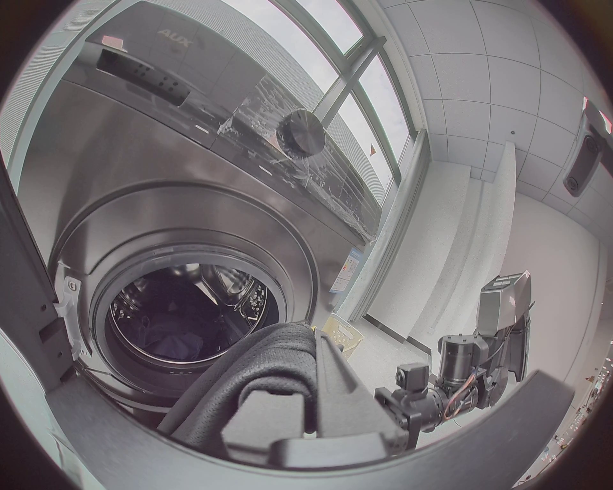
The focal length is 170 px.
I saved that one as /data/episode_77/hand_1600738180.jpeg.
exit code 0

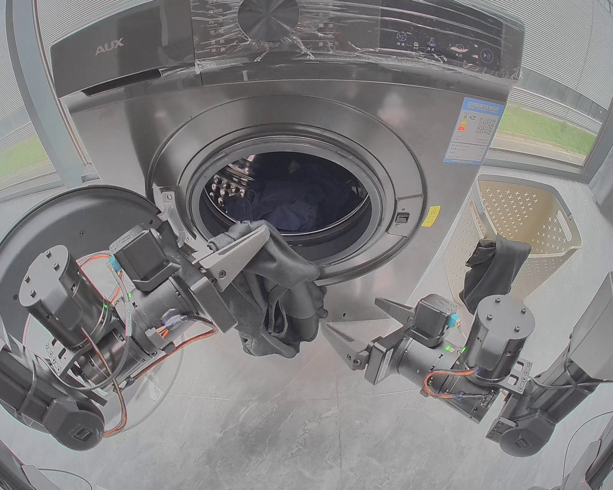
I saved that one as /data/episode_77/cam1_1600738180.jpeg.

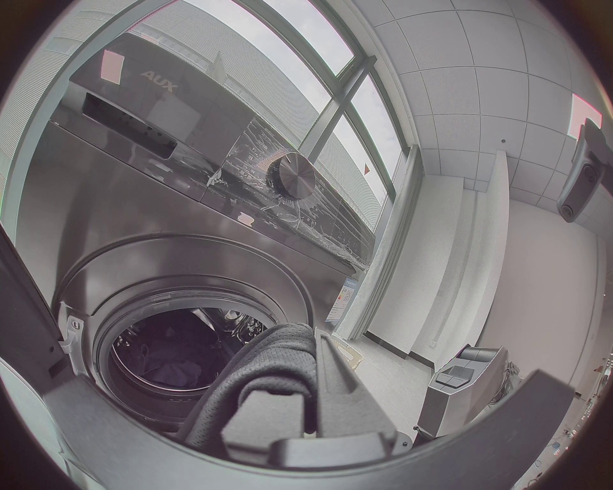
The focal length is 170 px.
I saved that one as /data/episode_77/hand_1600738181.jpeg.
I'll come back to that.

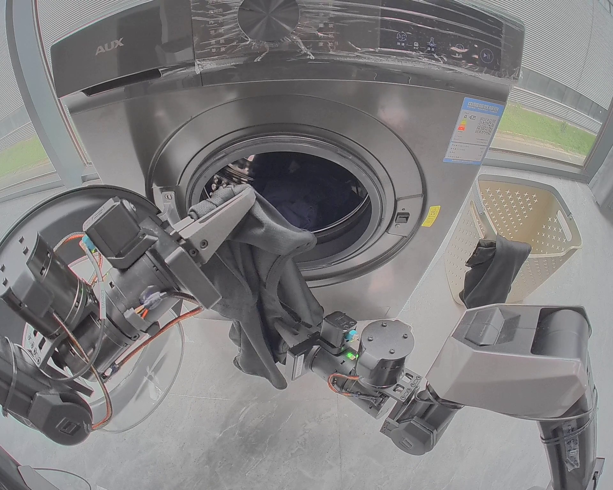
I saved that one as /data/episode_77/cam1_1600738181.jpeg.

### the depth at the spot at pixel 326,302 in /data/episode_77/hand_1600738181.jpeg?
Approximately 33.0 centimetres.

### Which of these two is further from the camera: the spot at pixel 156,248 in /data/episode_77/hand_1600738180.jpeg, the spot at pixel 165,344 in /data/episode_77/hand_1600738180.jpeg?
The spot at pixel 165,344 in /data/episode_77/hand_1600738180.jpeg.

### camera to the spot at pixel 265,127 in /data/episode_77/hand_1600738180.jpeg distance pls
Approximately 15.2 centimetres.

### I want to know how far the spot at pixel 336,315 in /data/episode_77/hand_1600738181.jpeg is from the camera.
Approximately 37.4 centimetres.

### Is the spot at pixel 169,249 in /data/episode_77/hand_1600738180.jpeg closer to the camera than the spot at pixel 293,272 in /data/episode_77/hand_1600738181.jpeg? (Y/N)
Y.

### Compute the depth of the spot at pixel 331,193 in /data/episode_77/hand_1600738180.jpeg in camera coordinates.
Approximately 24.4 centimetres.

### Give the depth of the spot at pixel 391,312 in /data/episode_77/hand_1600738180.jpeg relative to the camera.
Approximately 205.4 centimetres.

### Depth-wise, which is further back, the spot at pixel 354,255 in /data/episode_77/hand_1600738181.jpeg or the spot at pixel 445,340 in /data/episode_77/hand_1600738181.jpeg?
The spot at pixel 445,340 in /data/episode_77/hand_1600738181.jpeg.

